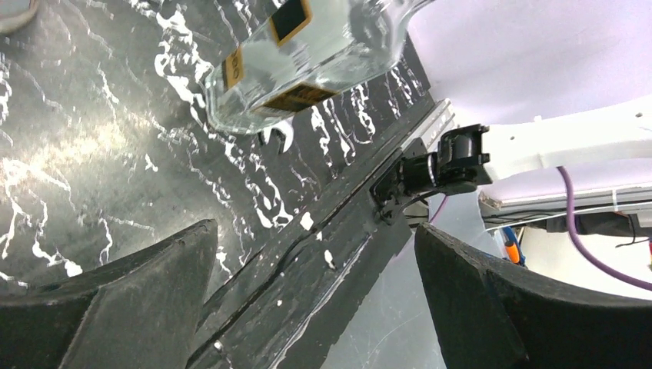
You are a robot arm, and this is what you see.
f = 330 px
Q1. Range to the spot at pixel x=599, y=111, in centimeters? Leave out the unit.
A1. 38.0

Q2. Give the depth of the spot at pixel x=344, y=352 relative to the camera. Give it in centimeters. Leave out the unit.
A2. 41.4

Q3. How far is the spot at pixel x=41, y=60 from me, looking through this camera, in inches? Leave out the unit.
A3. 9.8

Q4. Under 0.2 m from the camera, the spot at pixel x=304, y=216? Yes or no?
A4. no

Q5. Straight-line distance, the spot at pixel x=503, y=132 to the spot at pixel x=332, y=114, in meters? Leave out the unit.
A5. 0.231

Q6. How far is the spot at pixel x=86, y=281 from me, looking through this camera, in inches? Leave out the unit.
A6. 3.1

